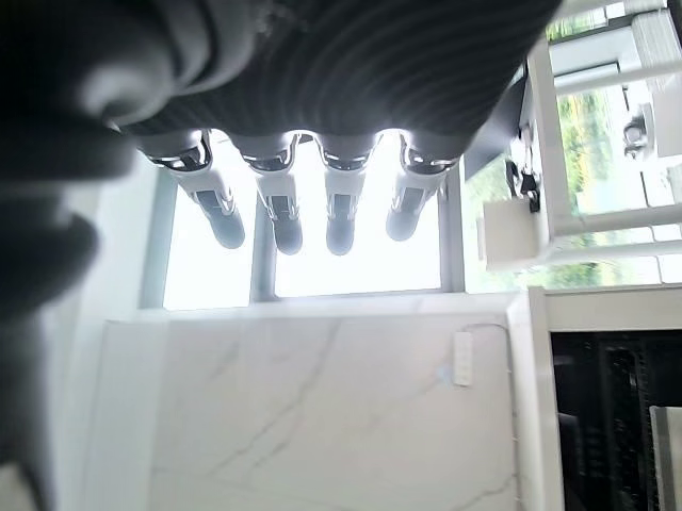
please estimate depth for point (x=345, y=406)
(Unit: cm) Number only.
106.5
i need the depth for point (x=456, y=412)
(Unit: cm) Number only.
100.5
How much distance separates the camera from point (x=163, y=159)? (Unit: cm) Number only.
10.0
Distance of point (x=308, y=489) from the lens? (Unit: cm) Number only.
101.8
Camera distance of point (x=486, y=476)? (Unit: cm) Number only.
93.4
Point (x=486, y=476) and point (x=17, y=164): distance? (Unit: cm) Number only.
116.8
How much distance separates the camera from point (x=119, y=172)? (Unit: cm) Number only.
6.2
